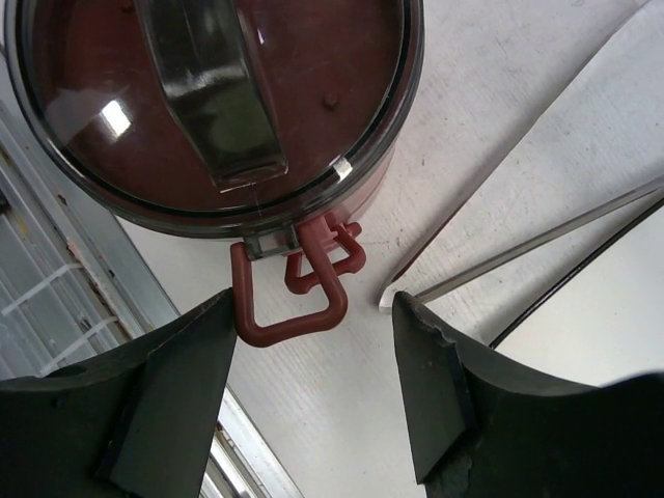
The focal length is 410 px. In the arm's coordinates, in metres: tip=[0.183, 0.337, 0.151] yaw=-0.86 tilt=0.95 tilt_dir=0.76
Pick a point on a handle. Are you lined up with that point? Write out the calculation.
Handle: at (259, 336)
Where the gripper would land, going straight down: (315, 300)
Gap right in the picture ≈ -0.016 m
Gap up in the picture ≈ -0.011 m
Picture right, in the arm's axes = (cos(yaw), sin(yaw)) = (cos(-0.86), sin(-0.86)) = (0.652, -0.758)
Picture up, in the arm's axes = (-sin(yaw), cos(yaw)) = (0.758, 0.652)
Move = gap right * picture right + gap up * picture up = -0.016 * (0.652, -0.758) + (-0.011) * (0.758, 0.652) = (-0.019, 0.005) m
Goal = tip + move = (0.183, 0.337) + (-0.019, 0.005) = (0.164, 0.342) m
Distance to move = sqrt((-0.019)^2 + 0.005^2) = 0.01965 m
Lined up (within 0.02 m)? 0.01965 < 0.02, so yes
